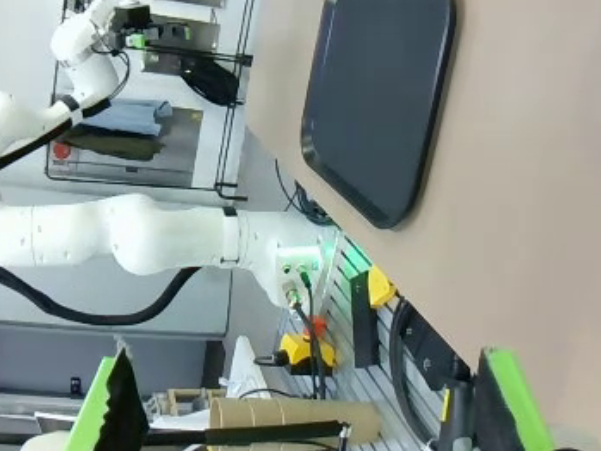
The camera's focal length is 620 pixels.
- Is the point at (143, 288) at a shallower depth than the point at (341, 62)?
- no
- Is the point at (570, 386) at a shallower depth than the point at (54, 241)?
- yes
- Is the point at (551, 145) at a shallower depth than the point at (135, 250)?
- yes
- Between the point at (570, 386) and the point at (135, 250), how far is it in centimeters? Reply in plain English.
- Roughly 80.8 cm in a straight line.
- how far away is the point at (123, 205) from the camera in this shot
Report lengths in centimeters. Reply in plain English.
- Around 106.5 cm.
